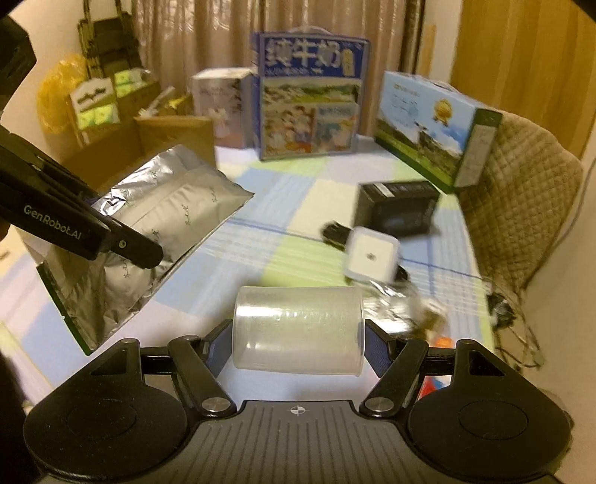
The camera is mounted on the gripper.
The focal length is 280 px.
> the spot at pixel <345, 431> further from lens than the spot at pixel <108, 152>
No.
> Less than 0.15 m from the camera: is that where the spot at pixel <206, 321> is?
No.
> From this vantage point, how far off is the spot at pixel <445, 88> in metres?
0.462
